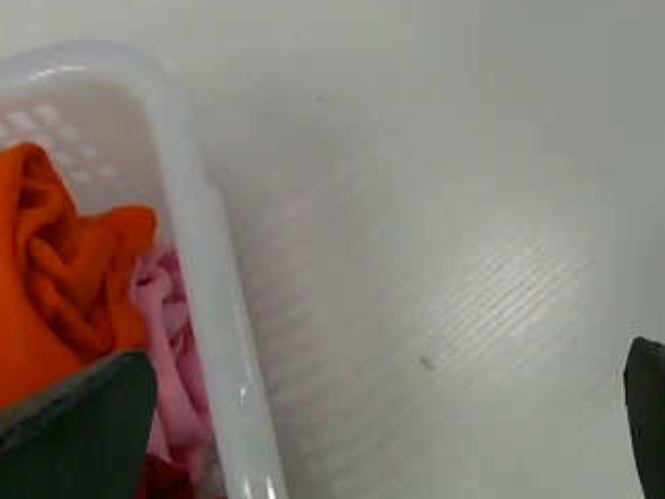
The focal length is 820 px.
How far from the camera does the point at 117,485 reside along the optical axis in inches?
5.35

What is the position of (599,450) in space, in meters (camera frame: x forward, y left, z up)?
(0.320, -0.107, -0.081)

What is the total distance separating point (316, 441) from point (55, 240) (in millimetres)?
135

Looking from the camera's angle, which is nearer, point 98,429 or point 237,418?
point 98,429

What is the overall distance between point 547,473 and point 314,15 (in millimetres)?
227

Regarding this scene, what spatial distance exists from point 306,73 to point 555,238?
13.5 centimetres

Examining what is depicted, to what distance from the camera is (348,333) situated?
349 mm

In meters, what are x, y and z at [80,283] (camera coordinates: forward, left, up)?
(0.276, 0.081, -0.011)

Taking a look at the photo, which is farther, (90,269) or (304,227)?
(304,227)

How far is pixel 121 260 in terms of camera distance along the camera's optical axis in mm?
296

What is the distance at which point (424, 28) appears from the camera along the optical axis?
371 millimetres

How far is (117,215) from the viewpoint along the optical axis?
0.999 ft

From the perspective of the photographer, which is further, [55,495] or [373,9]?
[373,9]

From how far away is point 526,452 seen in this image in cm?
32.6

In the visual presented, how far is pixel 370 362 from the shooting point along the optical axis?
1.133 ft

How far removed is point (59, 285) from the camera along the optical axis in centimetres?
27.3

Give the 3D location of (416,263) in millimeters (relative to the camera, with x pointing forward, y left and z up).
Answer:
(350, -36, -6)

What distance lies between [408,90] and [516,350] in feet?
0.408

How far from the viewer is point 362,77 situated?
0.372 metres

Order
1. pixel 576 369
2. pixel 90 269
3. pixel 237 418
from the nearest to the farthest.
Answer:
1. pixel 237 418
2. pixel 90 269
3. pixel 576 369

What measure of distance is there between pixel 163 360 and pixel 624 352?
181 mm

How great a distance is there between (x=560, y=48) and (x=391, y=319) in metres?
0.141

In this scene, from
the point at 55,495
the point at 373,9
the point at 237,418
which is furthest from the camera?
the point at 373,9
